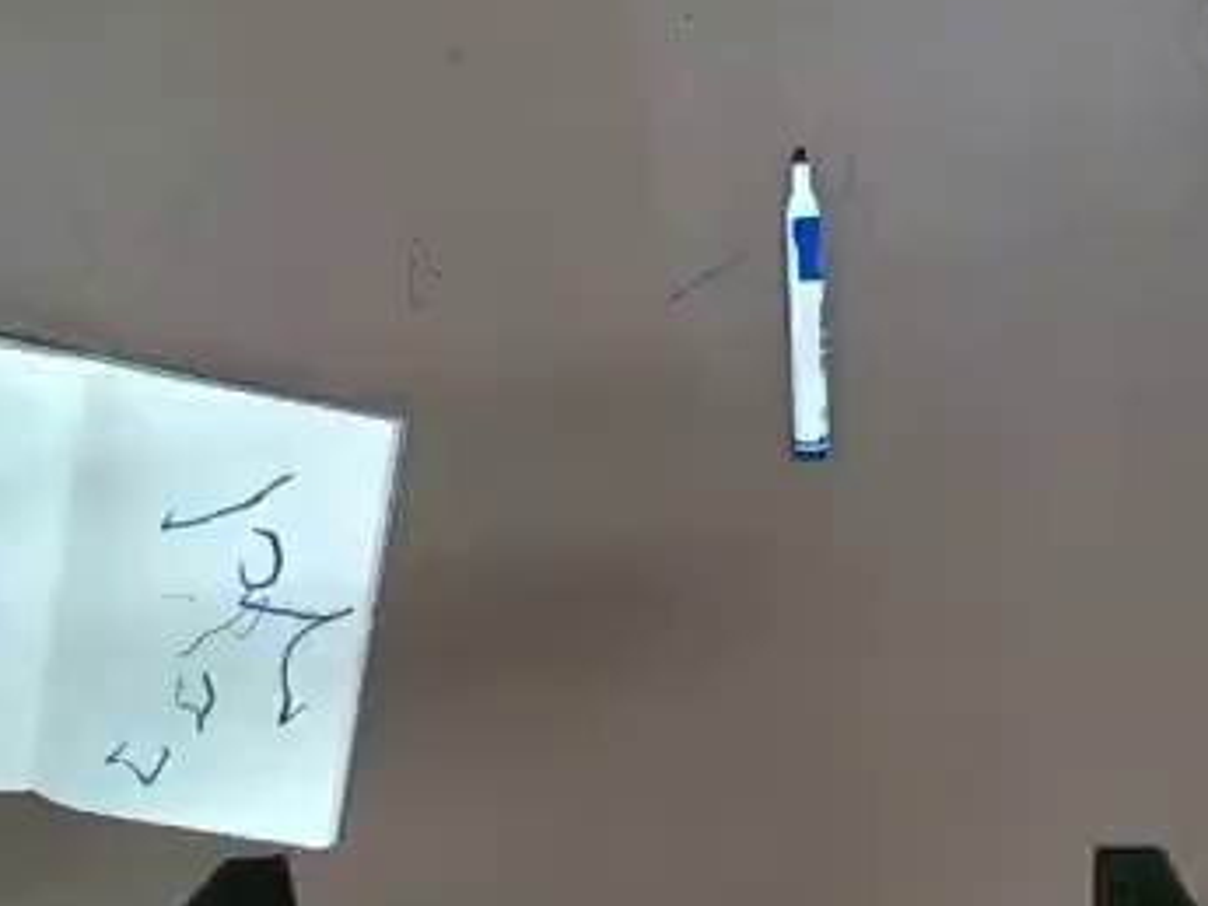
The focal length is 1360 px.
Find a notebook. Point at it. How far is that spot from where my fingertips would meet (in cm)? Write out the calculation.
Where the fingertips would meet: at (707, 858), depth ≈ 15.6 cm
Notebook: at (183, 554), depth ≈ 62.1 cm
Forward = object depth - fingertip depth = 62.1 - 15.6 = 46.5 cm
Right of the fingertips ≈ -26.6 cm
Down from the fingertips ≈ 2.4 cm
Total distance = sqrt(forward^2 + right^2 + down^2) = sqrt(46.5^2 + (-26.6)^2 + 2.4^2) = 53.6 cm
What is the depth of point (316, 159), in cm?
60.3
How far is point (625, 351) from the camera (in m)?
0.612
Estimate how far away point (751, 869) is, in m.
0.645
